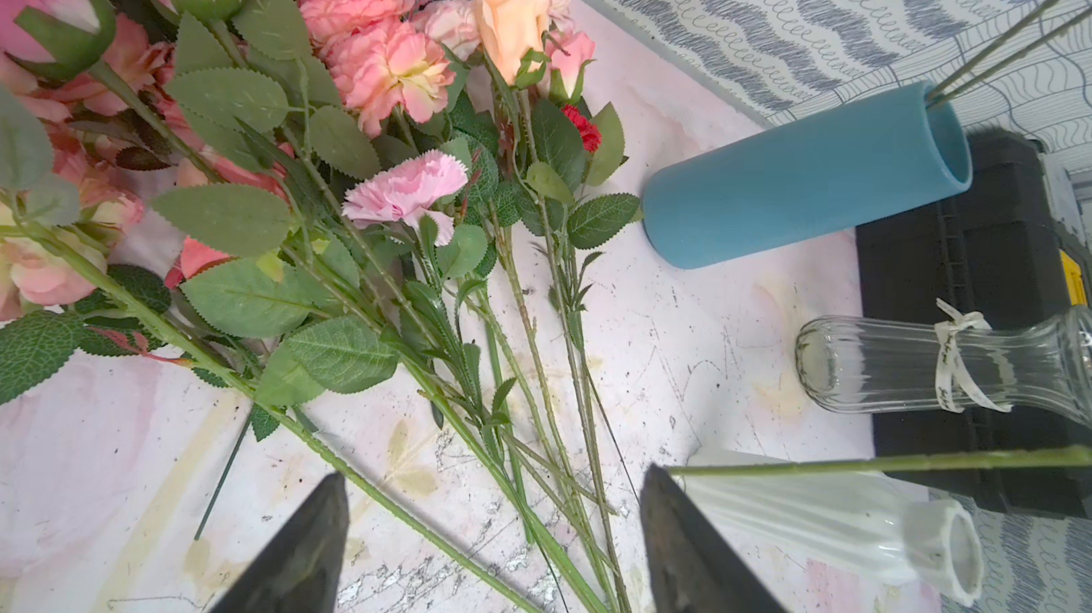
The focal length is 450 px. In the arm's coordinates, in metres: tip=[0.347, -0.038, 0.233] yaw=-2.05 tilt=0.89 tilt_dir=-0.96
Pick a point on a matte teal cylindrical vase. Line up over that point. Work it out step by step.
Matte teal cylindrical vase: at (802, 190)
Where the gripper would land: (319, 422)
Offset right in the picture ≈ 0.290 m
Offset up in the picture ≈ 0.144 m
Picture right, in the arm's axes = (cos(yaw), sin(yaw)) = (cos(-2.05), sin(-2.05)) = (-0.461, -0.887)
Picture up, in the arm's axes = (-sin(yaw), cos(yaw)) = (0.887, -0.461)
Move = offset right * picture right + offset up * picture up = 0.290 * (-0.461, -0.887) + 0.144 * (0.887, -0.461) = (-0.006, -0.324) m
Target = tip + move = (0.347, -0.038) + (-0.006, -0.324) = (0.341, -0.362) m
Length of the move = sqrt((-0.006)^2 + (-0.324)^2) = 0.324 m
Lined up before the move (within 0.02 m)? 0.324 >= 0.02, so no
